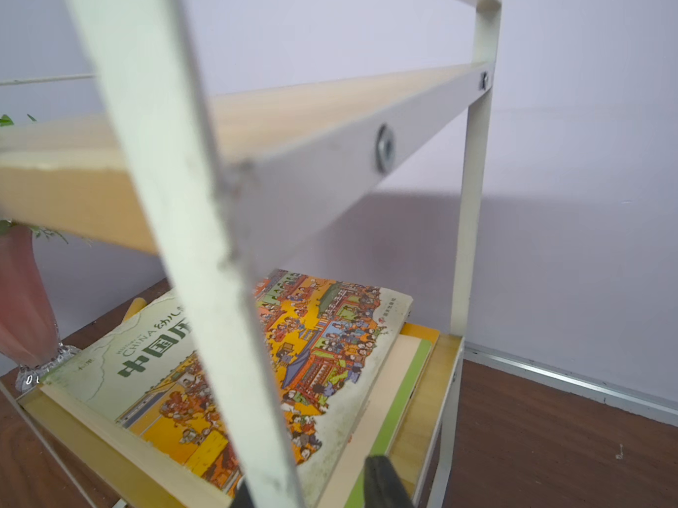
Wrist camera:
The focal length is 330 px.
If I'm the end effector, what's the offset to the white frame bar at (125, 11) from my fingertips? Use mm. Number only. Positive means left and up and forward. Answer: (+18, +95, -21)
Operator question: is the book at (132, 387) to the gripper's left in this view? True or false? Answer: true
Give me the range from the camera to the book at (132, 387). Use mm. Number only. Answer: 250
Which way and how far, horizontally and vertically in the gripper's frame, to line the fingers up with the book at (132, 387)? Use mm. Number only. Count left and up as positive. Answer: (+128, -97)
